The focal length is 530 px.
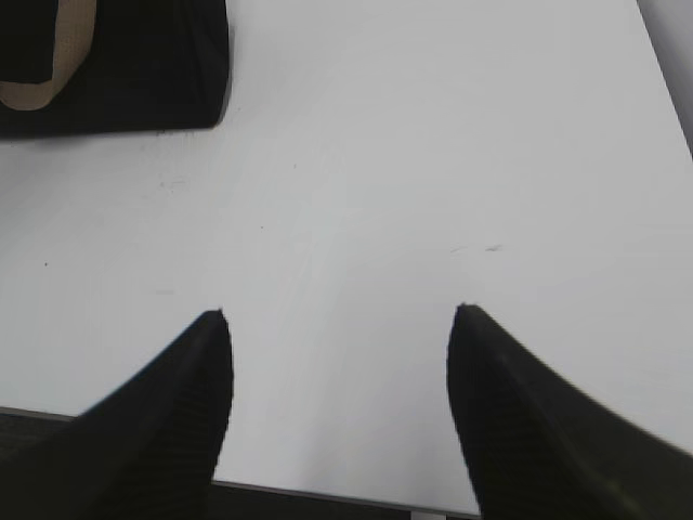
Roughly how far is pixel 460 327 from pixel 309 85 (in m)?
0.406

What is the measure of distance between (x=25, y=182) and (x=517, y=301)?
37.9 cm

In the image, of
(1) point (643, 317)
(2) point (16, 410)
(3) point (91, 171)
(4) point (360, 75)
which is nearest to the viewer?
(2) point (16, 410)

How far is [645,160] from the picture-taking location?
44.4 cm

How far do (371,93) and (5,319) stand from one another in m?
0.331

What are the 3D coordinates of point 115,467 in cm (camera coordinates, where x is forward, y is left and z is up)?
(6.4, 2.8, -2.7)

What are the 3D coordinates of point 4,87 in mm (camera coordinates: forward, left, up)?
(395, 254, 113)

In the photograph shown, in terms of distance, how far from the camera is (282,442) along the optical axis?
0.316 meters

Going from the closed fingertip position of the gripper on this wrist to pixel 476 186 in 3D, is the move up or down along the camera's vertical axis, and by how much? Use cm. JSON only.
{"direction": "up", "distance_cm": 6.8}

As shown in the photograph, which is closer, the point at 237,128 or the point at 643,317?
the point at 643,317

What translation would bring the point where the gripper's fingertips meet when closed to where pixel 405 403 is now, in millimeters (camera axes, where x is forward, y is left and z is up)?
(209, -36, -76)

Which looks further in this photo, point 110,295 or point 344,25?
point 344,25

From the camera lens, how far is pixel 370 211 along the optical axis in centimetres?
40.7

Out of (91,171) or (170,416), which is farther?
(91,171)

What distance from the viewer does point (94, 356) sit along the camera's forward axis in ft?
1.115

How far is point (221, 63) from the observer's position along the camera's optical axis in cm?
45.4

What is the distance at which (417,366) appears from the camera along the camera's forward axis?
1.125ft

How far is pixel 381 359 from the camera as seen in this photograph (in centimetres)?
34.5

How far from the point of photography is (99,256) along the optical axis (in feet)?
1.245

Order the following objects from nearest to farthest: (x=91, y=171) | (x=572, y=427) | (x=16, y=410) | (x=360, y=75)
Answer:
1. (x=572, y=427)
2. (x=16, y=410)
3. (x=91, y=171)
4. (x=360, y=75)

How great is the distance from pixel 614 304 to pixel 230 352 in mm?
332

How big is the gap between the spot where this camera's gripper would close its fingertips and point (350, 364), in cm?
22.8

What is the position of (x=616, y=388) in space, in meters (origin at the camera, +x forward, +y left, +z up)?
(0.340, -0.170, -0.094)

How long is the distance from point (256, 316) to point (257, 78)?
23.5 centimetres

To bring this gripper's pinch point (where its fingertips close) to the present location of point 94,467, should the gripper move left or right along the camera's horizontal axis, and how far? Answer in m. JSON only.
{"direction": "left", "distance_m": 0.029}

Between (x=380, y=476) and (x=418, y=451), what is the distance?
1.05 inches

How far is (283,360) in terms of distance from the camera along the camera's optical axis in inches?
13.47
